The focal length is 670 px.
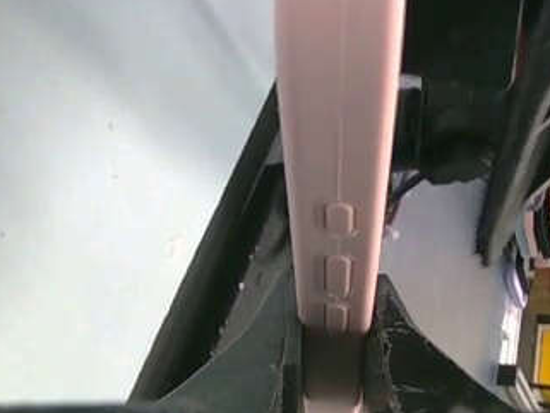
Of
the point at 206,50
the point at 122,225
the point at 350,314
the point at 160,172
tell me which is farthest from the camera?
the point at 206,50

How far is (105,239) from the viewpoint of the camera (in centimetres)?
32.9

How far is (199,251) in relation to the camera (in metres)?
0.386

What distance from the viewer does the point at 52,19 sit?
31.2cm

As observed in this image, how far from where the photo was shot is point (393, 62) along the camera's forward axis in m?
0.068

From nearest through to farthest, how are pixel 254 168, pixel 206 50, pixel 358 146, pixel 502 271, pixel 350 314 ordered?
pixel 358 146 < pixel 350 314 < pixel 206 50 < pixel 254 168 < pixel 502 271

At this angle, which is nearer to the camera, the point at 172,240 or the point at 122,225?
the point at 122,225

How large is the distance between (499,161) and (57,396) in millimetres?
222

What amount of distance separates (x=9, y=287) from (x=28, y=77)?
0.090 metres

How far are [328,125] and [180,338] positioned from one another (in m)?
0.312

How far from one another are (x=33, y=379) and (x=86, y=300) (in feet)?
0.137

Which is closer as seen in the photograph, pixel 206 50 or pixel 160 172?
pixel 160 172

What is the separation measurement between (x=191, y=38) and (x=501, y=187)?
265 mm

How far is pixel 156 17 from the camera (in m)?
0.369

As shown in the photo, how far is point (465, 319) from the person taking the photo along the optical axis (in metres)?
0.741

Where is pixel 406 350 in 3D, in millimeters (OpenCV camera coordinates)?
(19, 21, 95)

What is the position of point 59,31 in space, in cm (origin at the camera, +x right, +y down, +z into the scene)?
(-9.7, -8.0, 31.5)

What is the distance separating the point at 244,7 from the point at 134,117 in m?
0.130

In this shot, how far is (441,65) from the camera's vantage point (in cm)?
20.9

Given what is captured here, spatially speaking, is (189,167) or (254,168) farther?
(254,168)

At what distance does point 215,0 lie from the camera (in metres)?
0.411

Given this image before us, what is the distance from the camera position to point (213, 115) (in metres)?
0.402

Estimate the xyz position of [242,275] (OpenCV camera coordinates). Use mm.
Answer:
(-19, 42, 413)
